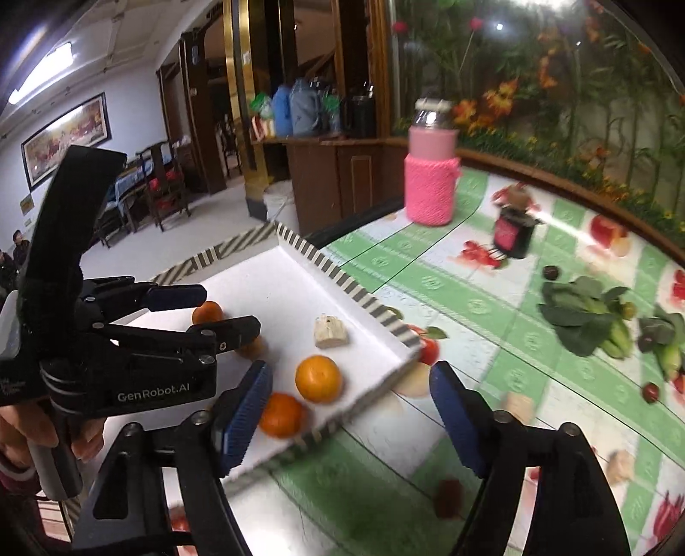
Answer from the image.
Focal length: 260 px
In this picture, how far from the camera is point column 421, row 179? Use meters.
Measured from the camera, point column 421, row 179 is 0.334 meters away.

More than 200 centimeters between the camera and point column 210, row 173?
Yes.

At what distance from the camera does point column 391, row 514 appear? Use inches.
Along the camera's viewing axis, point column 391, row 514 is 4.2 inches out.

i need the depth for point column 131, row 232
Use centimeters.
Relative to the camera, point column 131, row 232 sits at a depth of 263.6 centimeters.

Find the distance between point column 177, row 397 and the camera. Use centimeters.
In camera coordinates, point column 177, row 397 has a depth of 8.8 centimeters.

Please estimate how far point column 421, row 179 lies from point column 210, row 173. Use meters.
The straight-line distance between point column 421, row 179 and point column 210, row 173 is 3.588 meters.

